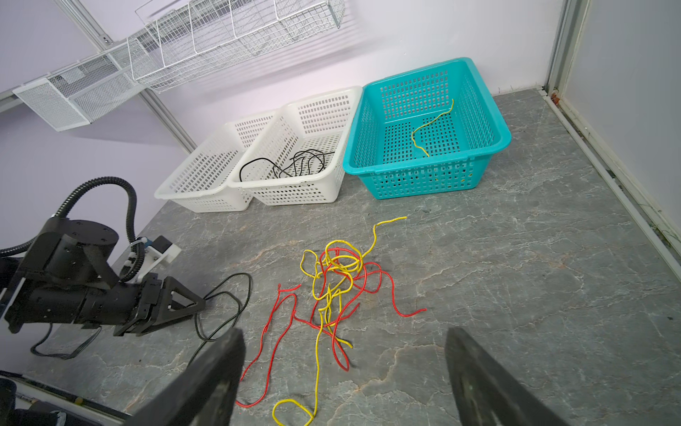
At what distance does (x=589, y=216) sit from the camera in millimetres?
341

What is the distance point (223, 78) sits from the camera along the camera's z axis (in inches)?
29.95

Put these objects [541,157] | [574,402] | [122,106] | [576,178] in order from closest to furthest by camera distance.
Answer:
[574,402], [576,178], [541,157], [122,106]

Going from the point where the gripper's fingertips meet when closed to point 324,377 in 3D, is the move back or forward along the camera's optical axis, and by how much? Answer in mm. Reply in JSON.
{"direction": "forward", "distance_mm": 222}

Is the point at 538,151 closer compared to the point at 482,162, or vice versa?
the point at 482,162

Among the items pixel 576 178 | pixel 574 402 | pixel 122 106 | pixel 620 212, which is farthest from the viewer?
pixel 122 106

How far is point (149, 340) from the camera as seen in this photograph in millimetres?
450

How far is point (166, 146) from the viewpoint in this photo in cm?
89.0

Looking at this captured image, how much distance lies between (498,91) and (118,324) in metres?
0.911

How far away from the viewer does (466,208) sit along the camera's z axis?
16.32 inches

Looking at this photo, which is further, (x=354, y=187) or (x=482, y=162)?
(x=354, y=187)

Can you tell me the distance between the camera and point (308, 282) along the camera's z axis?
42.0 cm

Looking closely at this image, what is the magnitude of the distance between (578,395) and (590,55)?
0.577 m

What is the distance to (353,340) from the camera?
334 mm

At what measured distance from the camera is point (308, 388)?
0.313 metres

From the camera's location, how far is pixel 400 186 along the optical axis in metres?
0.442

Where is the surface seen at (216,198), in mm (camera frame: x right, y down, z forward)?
(-306, -15, 572)

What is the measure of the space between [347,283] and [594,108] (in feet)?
1.937

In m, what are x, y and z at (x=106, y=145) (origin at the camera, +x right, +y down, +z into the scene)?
(-0.724, -0.169, 0.723)

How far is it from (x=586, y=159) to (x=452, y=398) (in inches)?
16.54

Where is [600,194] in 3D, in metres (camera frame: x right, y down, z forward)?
(0.383, -0.014, 0.356)

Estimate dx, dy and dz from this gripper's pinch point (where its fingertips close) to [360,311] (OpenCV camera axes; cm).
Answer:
(2.5, 9.9, 26.2)

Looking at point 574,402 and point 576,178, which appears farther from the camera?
point 576,178

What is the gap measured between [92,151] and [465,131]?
1.012 metres

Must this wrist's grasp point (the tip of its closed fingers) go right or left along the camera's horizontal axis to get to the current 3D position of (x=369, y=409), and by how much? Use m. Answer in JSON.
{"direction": "right", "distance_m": 0.031}

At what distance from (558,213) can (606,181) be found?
0.093 metres

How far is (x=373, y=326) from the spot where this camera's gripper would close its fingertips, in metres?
0.271
